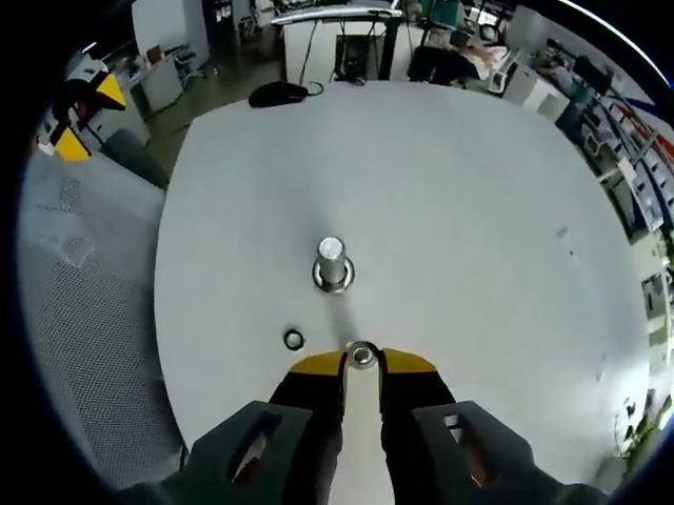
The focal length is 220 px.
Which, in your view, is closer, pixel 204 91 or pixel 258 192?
pixel 258 192

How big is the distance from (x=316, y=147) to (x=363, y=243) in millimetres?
153

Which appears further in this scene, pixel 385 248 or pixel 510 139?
pixel 510 139

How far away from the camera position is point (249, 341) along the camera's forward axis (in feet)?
0.559

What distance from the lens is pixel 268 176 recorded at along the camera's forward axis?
0.806 ft

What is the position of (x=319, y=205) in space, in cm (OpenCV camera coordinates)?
(-3.8, -5.0, 23.2)

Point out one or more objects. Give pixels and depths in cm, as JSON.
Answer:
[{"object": "thick stud", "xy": [332, 263], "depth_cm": 14.5}, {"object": "washer", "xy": [362, 355], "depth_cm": 12.2}, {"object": "desk", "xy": [463, 210], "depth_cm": 24.8}]

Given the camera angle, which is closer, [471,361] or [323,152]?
[471,361]

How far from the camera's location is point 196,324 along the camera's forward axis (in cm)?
16.9

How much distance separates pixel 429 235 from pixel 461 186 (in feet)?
0.331

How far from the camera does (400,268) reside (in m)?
0.210

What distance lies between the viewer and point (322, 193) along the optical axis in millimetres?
239

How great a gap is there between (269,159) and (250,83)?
251.0cm

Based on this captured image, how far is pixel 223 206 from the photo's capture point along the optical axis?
0.735ft

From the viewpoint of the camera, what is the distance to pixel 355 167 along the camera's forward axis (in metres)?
0.260

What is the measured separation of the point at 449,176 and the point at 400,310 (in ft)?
0.635

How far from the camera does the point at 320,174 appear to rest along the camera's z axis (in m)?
0.251

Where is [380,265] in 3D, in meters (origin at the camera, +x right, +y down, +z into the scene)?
(0.024, 0.012, 0.210)
